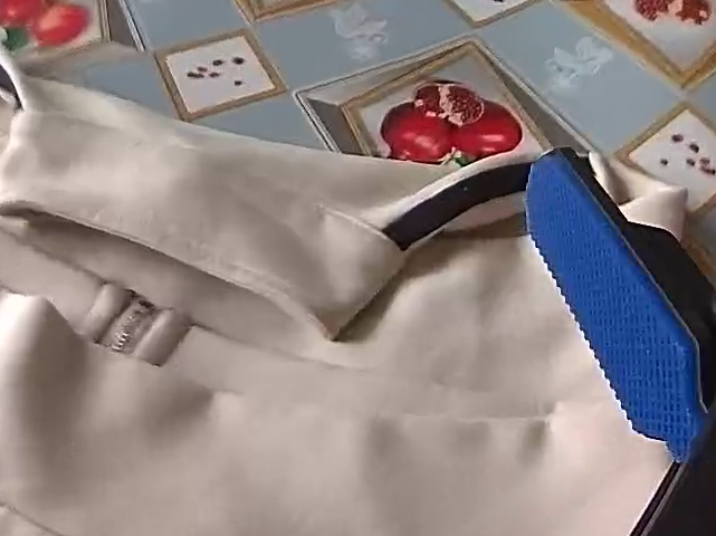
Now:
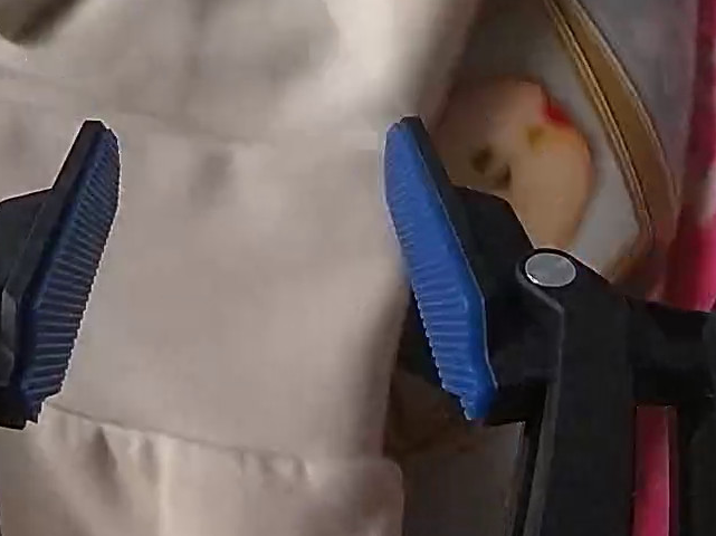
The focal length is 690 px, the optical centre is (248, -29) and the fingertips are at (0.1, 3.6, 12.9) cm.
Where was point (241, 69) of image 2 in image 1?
[521, 351]
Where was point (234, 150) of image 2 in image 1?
[548, 419]
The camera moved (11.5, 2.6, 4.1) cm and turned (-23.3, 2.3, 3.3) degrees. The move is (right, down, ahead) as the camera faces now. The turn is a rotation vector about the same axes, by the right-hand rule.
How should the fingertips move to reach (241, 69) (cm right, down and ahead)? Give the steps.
In image 1: (521, 351)
Lens distortion: too large to triangulate
Estimated depth ≈ 21.4 cm
Right of the camera = (x - centre x) × depth / focal length = (241 - 248) × 21.4 / 690 = -0.2 cm
Down from the camera = (y - centre y) × depth / focal length = (69 - (-29)) × 21.4 / 690 = 3.0 cm
Offset = (right, down, depth) - fingertips = (-0.2, 3.0, 21.4) - (0.1, 3.6, 12.9) = (-0.3, -0.6, 8.5) cm
Is that point where the fingertips would close? no
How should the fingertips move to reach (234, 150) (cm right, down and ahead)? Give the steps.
In image 1: (548, 419)
Lens distortion: too large to triangulate
Estimated depth ≈ 19.5 cm
Right of the camera = (x - centre x) × depth / focal length = (234 - 248) × 19.5 / 690 = -0.4 cm
Down from the camera = (y - centre y) × depth / focal length = (150 - (-29)) × 19.5 / 690 = 5.1 cm
Offset = (right, down, depth) - fingertips = (-0.4, 5.1, 19.5) - (0.1, 3.6, 12.9) = (-0.5, 1.5, 6.6) cm
Is that point where the fingertips would close? no
